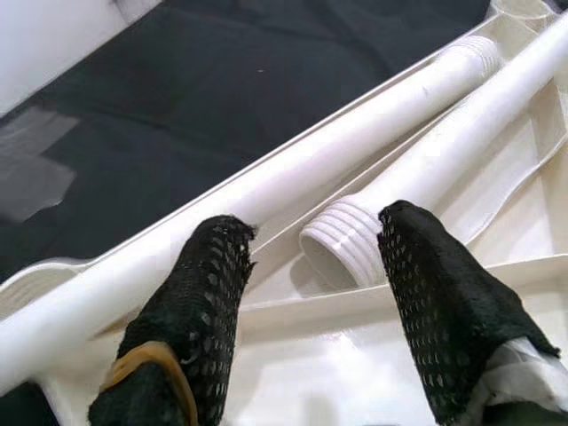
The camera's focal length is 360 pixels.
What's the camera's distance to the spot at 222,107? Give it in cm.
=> Seen from the camera, the spot at 222,107 lies at a depth of 30.8 centimeters.
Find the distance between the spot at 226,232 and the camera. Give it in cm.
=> The camera sees the spot at 226,232 at a depth of 8.6 centimeters.
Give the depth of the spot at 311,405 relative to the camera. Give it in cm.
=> Looking through the camera, the spot at 311,405 is about 16.3 centimeters away.
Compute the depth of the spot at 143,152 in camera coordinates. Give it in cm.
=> The spot at 143,152 sits 28.1 centimeters from the camera.
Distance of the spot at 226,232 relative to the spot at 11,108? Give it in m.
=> A straight line from the spot at 11,108 to the spot at 226,232 would be 0.344 meters long.
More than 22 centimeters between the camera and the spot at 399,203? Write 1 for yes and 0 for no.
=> 0
